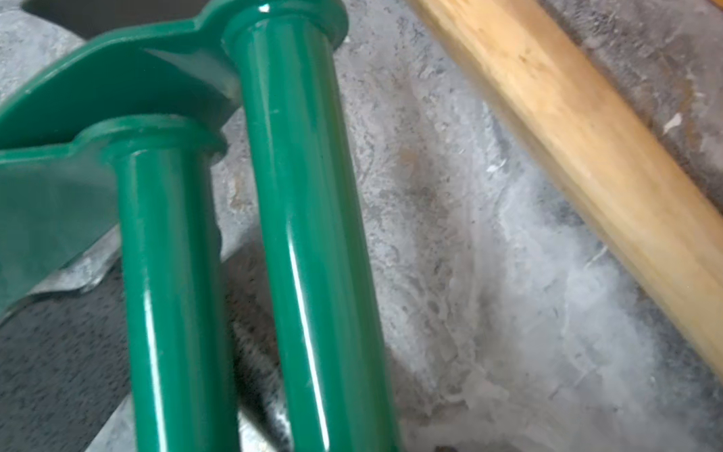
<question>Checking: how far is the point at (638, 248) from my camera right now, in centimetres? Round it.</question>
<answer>about 11 centimetres</answer>
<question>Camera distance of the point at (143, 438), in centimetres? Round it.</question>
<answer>about 10 centimetres</answer>
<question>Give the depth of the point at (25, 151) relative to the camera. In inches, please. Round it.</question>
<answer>about 4 inches</answer>
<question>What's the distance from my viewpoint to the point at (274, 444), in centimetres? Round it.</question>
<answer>about 14 centimetres</answer>
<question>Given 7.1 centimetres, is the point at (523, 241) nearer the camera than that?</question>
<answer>no</answer>
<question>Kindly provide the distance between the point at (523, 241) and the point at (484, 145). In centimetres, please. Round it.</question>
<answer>about 3 centimetres</answer>
